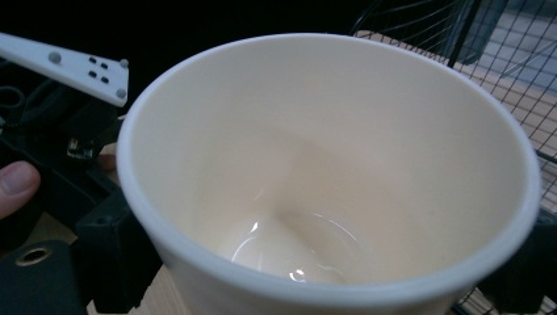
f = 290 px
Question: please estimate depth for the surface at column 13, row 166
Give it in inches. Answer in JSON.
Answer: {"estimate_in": 6.1}

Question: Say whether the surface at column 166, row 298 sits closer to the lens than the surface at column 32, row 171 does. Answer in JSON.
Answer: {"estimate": false}

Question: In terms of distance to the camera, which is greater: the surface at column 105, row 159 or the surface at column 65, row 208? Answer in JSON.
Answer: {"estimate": "surface at column 105, row 159"}

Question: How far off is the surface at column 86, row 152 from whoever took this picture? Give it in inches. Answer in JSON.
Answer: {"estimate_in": 7.4}

